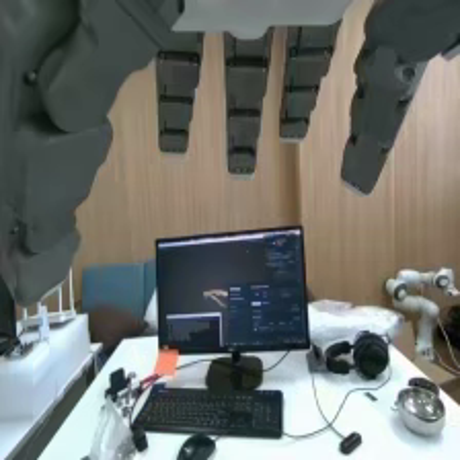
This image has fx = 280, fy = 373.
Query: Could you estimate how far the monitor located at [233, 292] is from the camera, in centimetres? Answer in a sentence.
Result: From the viewpoint of this photo, the monitor located at [233, 292] is 100.4 centimetres away.
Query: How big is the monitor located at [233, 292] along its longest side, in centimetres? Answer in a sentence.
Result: Along its longest axis, the monitor located at [233, 292] measures 52.4 centimetres.
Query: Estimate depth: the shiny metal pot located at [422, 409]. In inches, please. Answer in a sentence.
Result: The distance between the lens and the shiny metal pot located at [422, 409] is 29.1 inches.
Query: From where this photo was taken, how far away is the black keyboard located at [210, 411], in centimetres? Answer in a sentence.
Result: The black keyboard located at [210, 411] has a depth from the camera of 84.7 centimetres.
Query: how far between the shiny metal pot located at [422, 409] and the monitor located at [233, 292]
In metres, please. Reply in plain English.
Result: Straight-line distance, the shiny metal pot located at [422, 409] to the monitor located at [233, 292]: 0.598 metres.
